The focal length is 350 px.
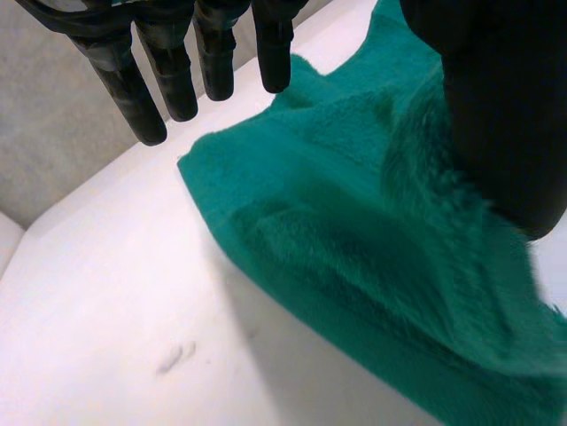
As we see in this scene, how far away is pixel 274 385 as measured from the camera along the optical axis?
0.512 ft

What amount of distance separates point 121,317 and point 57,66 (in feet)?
1.726

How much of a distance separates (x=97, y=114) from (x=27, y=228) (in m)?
0.255

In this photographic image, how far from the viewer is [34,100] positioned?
0.585m

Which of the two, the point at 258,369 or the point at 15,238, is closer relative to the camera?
the point at 258,369

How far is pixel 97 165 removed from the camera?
66.3 cm

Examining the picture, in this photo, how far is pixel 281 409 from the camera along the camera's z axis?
0.147 metres

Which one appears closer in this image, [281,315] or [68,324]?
[281,315]

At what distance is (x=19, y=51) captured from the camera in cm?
55.2

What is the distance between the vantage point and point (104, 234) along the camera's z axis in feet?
1.325

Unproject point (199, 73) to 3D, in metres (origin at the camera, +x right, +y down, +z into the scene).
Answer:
(-0.163, -0.274, 0.666)

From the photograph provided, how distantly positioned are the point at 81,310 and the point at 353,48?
40.7 cm

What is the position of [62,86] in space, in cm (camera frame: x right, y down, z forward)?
(-38.2, -22.2, 59.3)

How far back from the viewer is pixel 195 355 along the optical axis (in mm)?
194

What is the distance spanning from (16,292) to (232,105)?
375mm

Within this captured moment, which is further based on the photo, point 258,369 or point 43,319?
point 43,319

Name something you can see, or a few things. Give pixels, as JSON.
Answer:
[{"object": "towel", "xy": [372, 267]}]

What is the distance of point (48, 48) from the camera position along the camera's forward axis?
1.852ft
